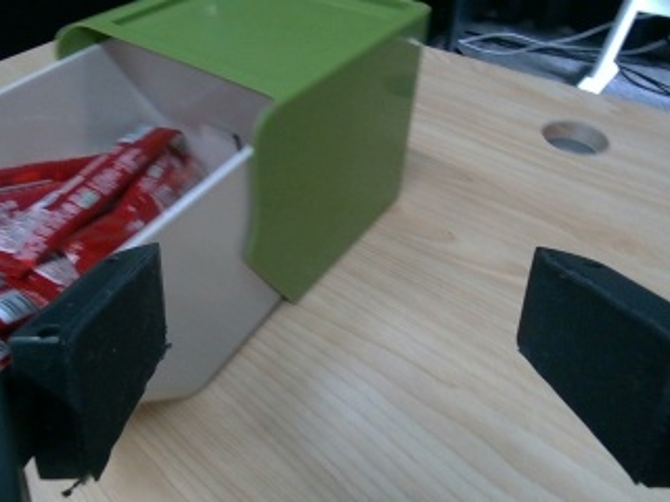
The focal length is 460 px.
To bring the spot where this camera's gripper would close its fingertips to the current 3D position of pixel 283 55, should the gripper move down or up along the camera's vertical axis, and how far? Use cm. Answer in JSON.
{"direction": "up", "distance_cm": 9.8}

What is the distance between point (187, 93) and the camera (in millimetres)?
243

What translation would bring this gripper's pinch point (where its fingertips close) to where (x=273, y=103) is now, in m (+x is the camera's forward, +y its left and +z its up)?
(0.055, 0.022, 0.063)

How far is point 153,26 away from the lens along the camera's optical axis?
22.8 cm

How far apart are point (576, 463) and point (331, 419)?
109 mm

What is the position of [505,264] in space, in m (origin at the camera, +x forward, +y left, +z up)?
(0.288, -0.104, -0.008)

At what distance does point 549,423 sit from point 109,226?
0.22 metres

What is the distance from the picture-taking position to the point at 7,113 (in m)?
0.21

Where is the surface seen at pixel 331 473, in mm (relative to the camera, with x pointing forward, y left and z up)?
(200, 2, -98)

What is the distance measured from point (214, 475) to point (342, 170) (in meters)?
0.16

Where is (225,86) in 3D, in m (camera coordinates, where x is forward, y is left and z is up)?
(0.225, 0.055, 0.083)

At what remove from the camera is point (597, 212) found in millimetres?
323

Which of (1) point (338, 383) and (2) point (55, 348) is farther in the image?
(1) point (338, 383)

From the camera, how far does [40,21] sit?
69.8 cm

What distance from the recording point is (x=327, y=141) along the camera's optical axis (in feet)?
0.69

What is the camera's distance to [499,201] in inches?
12.92

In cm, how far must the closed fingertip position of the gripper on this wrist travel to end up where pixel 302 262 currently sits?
13.2

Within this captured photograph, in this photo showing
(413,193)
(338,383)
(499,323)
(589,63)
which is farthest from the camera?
(589,63)

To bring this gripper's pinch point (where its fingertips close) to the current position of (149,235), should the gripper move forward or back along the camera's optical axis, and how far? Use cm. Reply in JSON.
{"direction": "forward", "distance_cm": 2.9}

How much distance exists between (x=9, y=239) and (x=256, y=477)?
5.59 inches

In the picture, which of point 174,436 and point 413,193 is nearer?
point 174,436

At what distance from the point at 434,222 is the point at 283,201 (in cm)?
14.3

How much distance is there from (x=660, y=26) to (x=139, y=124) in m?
1.93

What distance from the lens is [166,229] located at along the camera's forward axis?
14.8cm

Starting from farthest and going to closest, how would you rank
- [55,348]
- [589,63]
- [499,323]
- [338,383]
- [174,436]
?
[589,63] → [499,323] → [338,383] → [174,436] → [55,348]

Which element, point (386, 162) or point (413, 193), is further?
point (413, 193)

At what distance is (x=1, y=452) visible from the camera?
0.153 feet
